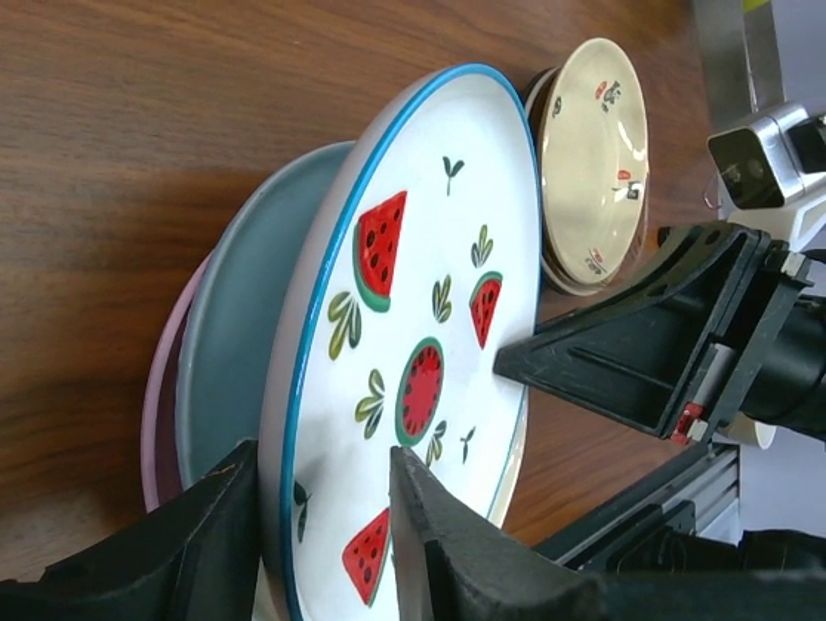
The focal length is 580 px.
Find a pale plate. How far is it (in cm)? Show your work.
Position in the image: (594, 137)
Edges: (592, 40), (592, 283)
Span in pixels = 283 - 40 = 243 px
True span ≈ 15.1 cm
Distance from the camera = focal length · true span / span in pixels = 580 · 15.1 / 243 = 36.0 cm
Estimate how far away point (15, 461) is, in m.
0.18
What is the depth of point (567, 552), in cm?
44.7
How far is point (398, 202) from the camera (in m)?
0.17
